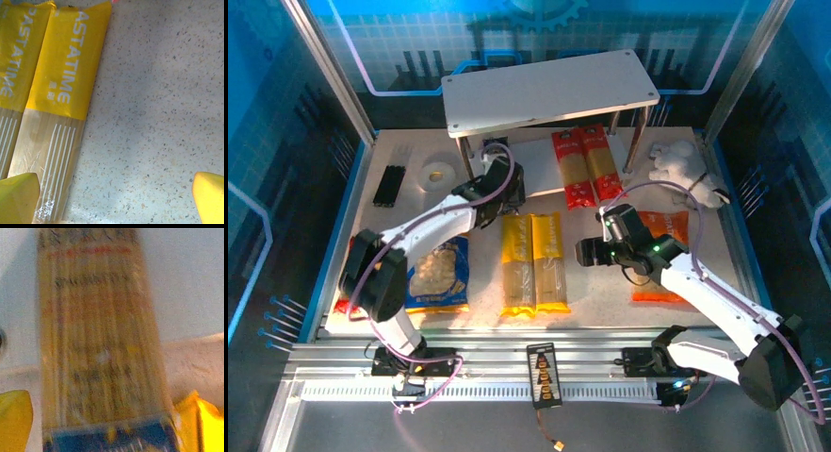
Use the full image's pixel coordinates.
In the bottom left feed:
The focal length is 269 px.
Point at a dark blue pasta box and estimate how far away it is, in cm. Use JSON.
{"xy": [96, 302], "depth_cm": 16.0}
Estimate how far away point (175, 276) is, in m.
0.205
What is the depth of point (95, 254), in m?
0.173
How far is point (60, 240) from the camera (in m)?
0.172
